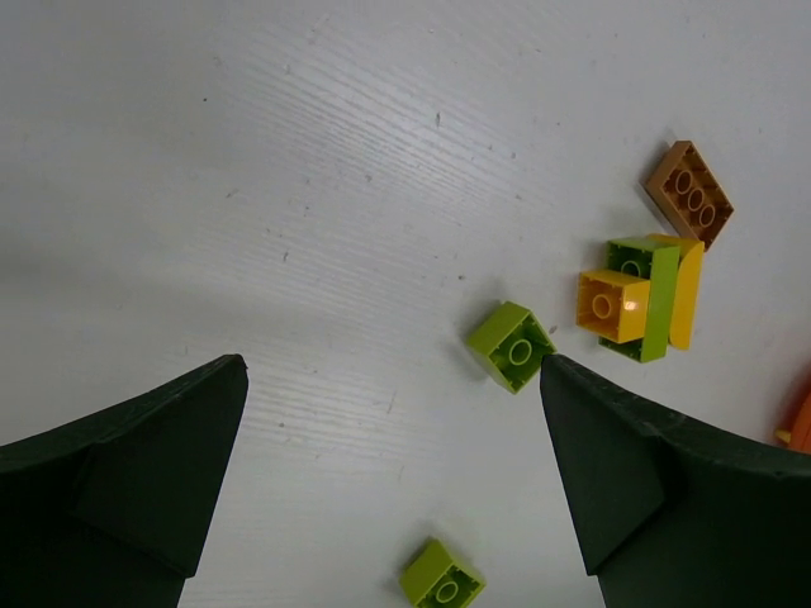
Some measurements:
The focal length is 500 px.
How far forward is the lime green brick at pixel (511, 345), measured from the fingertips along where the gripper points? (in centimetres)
5.5cm.

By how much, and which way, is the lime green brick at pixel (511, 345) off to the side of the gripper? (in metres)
About 0.055m right.

